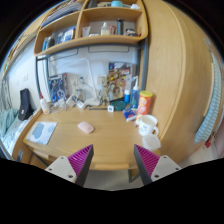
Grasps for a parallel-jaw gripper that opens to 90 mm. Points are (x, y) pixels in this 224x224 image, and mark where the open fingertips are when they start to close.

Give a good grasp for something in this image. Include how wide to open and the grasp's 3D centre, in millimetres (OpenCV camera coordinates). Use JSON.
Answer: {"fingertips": [[81, 132], [92, 125]], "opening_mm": 90, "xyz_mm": [-153, 104, 518]}

